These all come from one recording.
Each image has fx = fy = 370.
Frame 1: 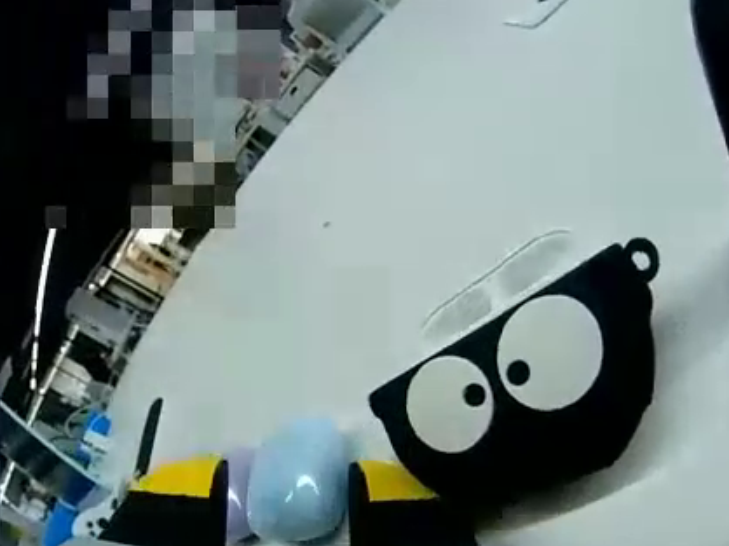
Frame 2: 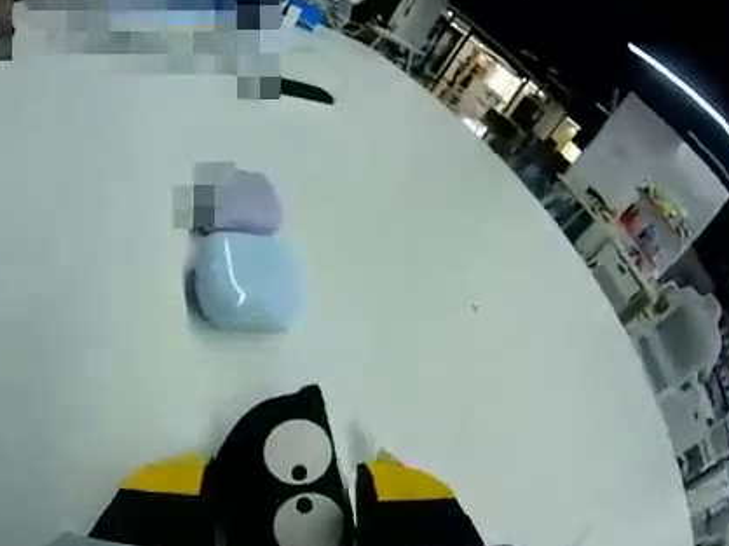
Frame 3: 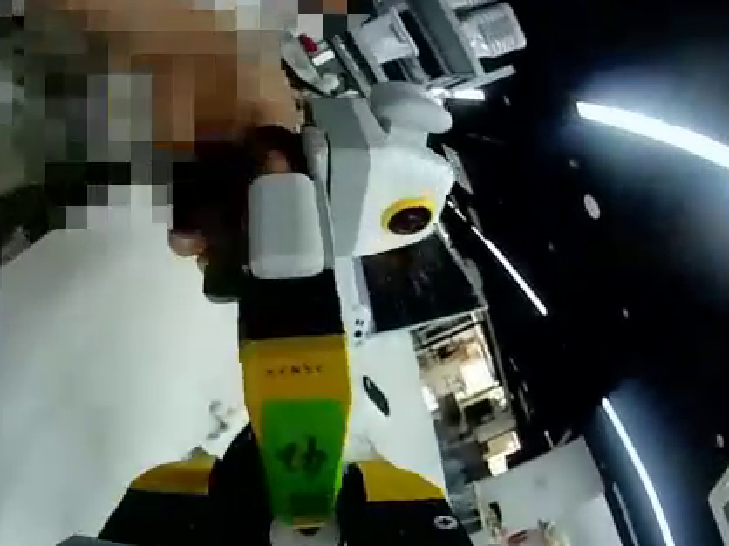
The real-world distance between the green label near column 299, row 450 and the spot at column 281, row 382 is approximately 1.8 centimetres.
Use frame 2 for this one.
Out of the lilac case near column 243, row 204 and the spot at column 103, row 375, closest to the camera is the spot at column 103, row 375.
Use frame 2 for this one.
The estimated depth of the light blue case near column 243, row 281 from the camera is 14.8 centimetres.
